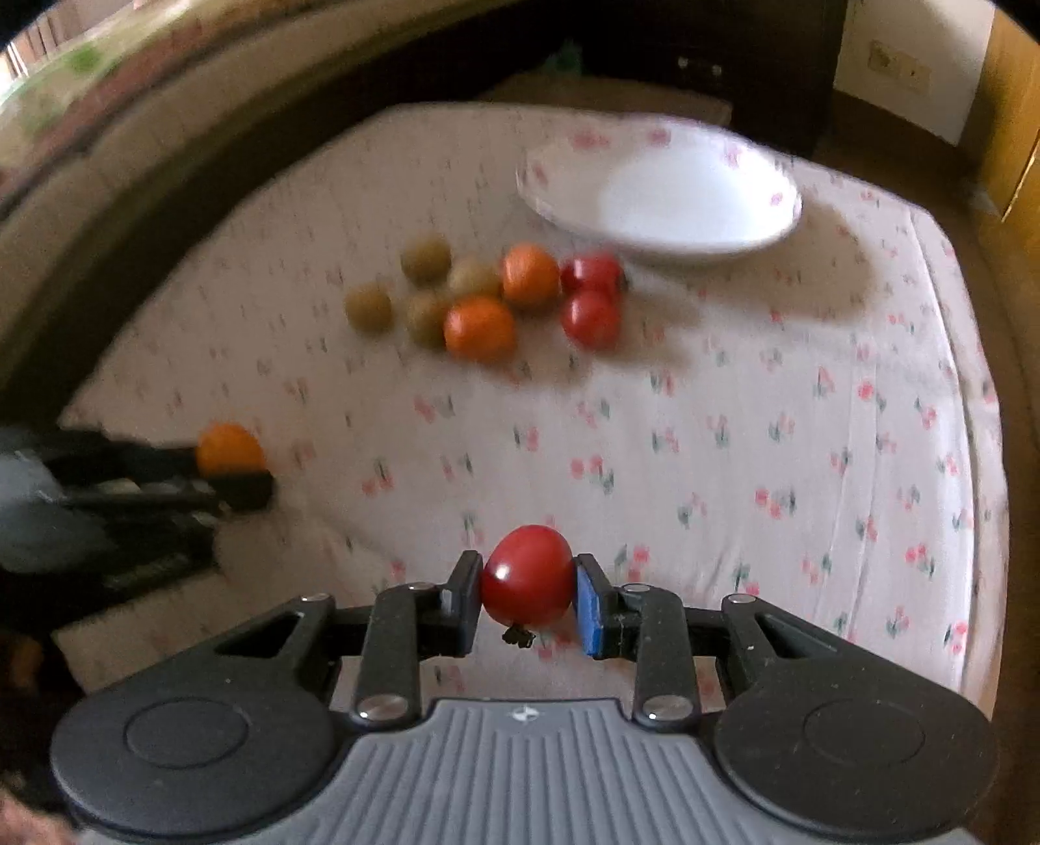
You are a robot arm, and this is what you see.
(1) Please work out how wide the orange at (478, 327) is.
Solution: 3.4 cm
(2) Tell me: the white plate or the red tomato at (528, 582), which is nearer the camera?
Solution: the red tomato
